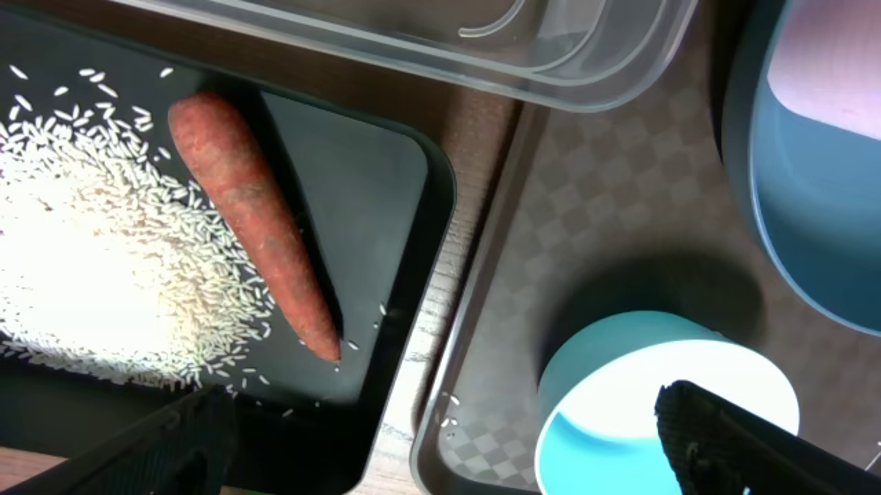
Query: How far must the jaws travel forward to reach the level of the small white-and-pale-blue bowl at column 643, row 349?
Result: 2.9 inches
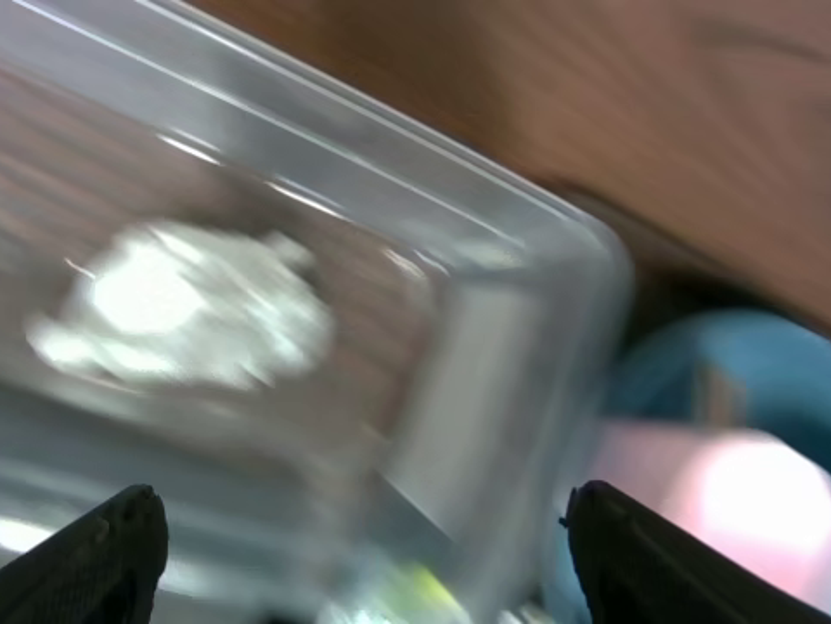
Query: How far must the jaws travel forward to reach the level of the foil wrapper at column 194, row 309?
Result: 5.1 inches
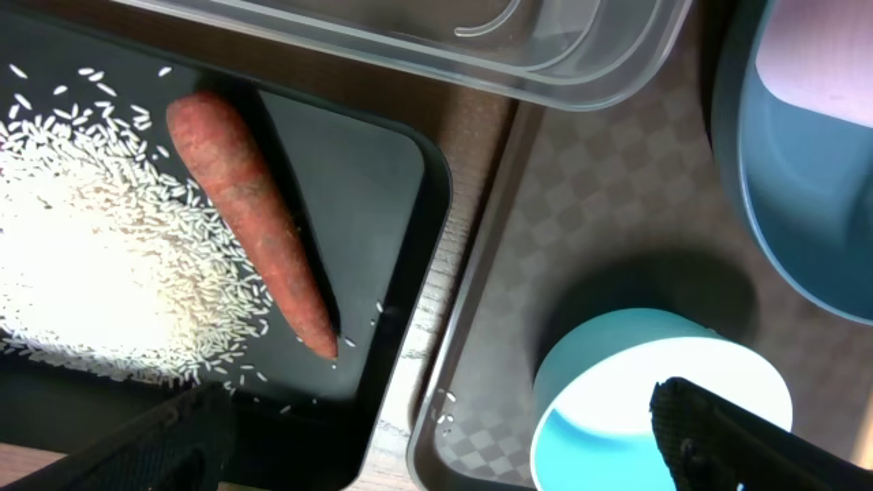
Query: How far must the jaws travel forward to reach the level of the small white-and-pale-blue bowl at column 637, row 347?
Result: 2.9 inches
